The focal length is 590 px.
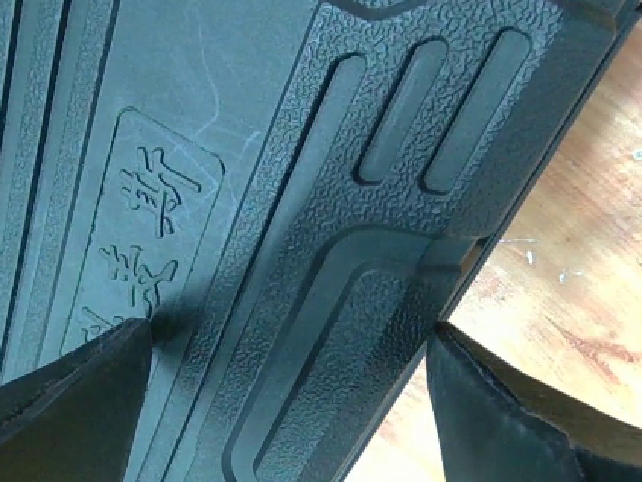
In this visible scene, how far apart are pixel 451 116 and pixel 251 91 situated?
0.132 ft

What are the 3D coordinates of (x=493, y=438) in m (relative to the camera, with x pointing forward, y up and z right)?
(0.097, -0.033, 0.029)

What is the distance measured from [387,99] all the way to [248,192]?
0.118 feet

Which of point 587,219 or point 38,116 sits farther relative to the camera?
point 587,219

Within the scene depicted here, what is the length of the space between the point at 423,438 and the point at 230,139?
13.8cm

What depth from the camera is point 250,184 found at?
0.414ft

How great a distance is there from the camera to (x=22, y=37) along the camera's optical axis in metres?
0.138

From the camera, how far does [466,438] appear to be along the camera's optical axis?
113mm

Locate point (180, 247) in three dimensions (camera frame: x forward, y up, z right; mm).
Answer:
(139, -1, -33)

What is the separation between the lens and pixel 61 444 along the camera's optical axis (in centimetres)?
9.6

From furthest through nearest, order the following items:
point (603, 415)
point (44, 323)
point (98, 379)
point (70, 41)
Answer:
point (44, 323) → point (70, 41) → point (98, 379) → point (603, 415)

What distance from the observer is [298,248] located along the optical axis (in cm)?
12.6

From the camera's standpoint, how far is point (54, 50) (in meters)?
0.135

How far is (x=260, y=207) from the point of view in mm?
127

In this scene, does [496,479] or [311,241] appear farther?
[311,241]

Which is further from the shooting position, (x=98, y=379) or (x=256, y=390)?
(x=256, y=390)

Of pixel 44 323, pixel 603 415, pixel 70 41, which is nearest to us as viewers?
pixel 603 415

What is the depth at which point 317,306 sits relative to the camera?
0.421 feet

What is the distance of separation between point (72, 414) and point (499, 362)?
79mm

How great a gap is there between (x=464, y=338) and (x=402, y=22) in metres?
0.066

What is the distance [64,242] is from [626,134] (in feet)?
0.494

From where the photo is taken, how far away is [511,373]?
0.107 m

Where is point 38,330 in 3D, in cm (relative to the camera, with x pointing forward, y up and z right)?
(16.5, -2.5, -8.0)
